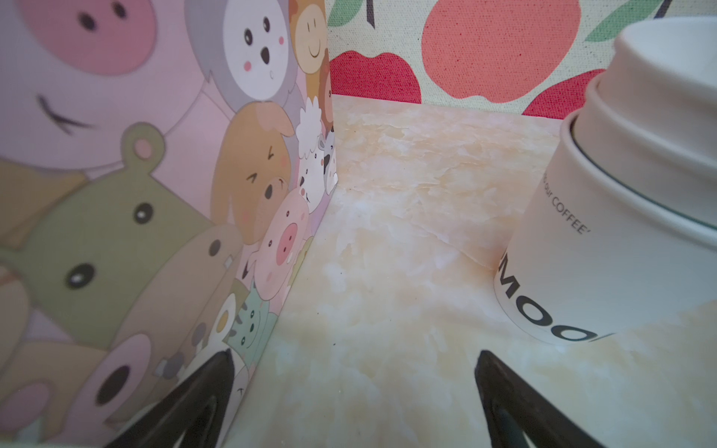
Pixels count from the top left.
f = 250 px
how much to move the arm left or right and up or down so it lines up with the white paper cup at pixel (608, 263)
Tell me briefly. Go 101 mm to the right and 29 mm up.
Compute the distance along the gripper's forward axis from the finger tips to the white paper cup at pixel (608, 263). Tell me briefly. Approximately 19 mm.
